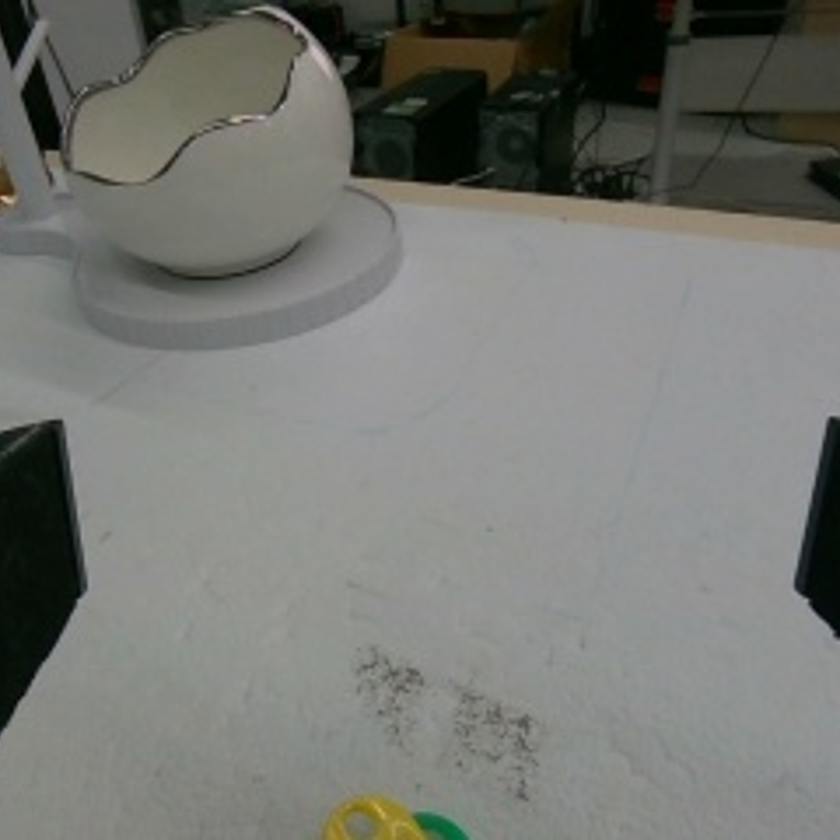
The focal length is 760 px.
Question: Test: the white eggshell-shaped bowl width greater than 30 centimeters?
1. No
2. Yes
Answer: 1.

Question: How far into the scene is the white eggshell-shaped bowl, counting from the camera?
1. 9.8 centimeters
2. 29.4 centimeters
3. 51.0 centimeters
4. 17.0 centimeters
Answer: 2.

